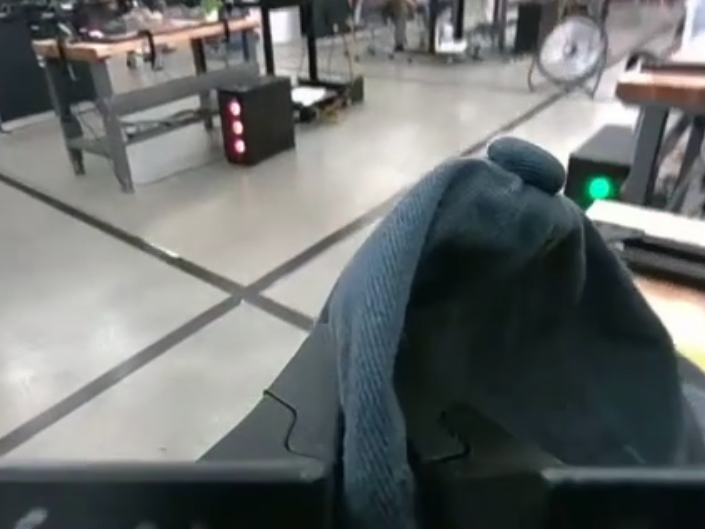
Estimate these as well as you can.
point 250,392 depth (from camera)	1.71 m
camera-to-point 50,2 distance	3.01 m
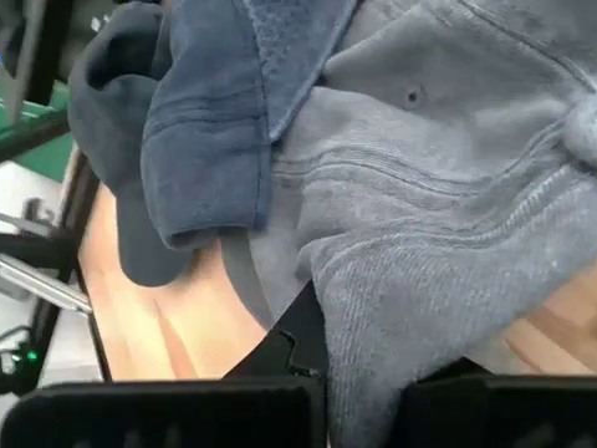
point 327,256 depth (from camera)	0.10 m
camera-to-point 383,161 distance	0.12 m
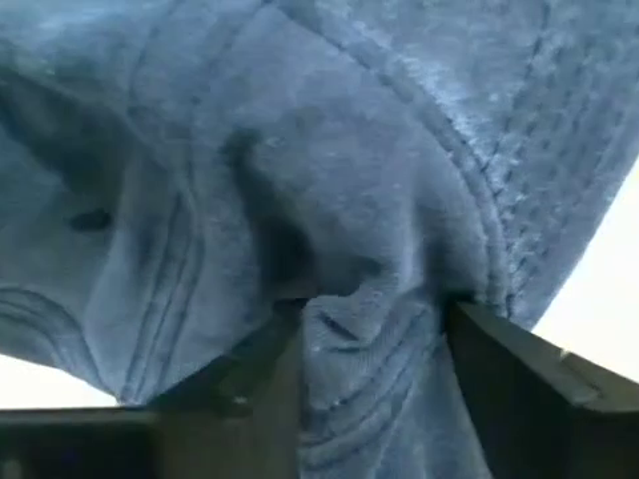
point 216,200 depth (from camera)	0.10 m
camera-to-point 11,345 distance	0.13 m
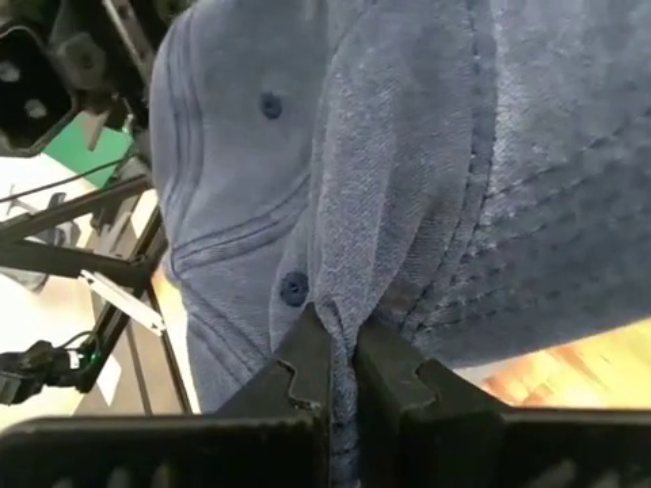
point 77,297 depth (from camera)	2.96 m
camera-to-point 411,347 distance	0.08 m
